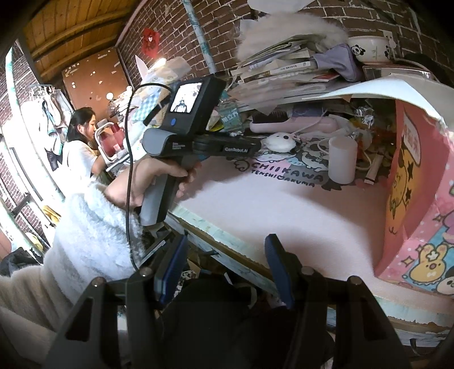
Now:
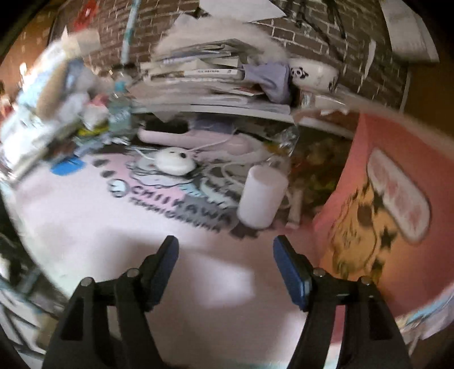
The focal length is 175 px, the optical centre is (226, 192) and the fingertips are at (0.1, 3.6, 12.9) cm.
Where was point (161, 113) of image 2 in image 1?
[262, 108]
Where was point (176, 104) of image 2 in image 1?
[272, 99]
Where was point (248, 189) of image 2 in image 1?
[331, 156]
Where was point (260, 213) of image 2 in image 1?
[341, 172]
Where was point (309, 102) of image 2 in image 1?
[374, 75]
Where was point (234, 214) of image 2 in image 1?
[326, 175]
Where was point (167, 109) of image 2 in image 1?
[266, 105]
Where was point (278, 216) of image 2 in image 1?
[360, 176]
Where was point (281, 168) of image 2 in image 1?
[363, 138]
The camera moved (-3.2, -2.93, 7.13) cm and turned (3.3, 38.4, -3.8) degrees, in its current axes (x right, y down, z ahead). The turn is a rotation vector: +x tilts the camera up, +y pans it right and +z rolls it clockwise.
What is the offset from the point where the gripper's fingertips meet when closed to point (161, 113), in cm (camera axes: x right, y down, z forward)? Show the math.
In image 1: (262, 108)
Lens distortion: too large to triangulate
Depth ≈ 27.3 cm
Right of the camera ≈ -11.6 cm
Down from the camera ≈ -14.1 cm
From the fingertips = (right, down, depth) − fingertips = (-11.6, -14.1, 27.3) − (0.1, 3.6, 12.9) = (-11.7, -17.7, 14.4) cm
If I closed now, would that point be between the fingertips? no
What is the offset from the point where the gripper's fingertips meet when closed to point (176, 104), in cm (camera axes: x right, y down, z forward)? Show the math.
In image 1: (272, 99)
Lens distortion: too large to triangulate
Depth ≈ 27.8 cm
Right of the camera ≈ -9.0 cm
Down from the camera ≈ -15.9 cm
From the fingertips = (right, down, depth) − fingertips = (-9.0, -15.9, 27.8) − (0.1, 3.6, 12.9) = (-9.1, -19.5, 14.9) cm
If I closed now, would that point be between the fingertips? no
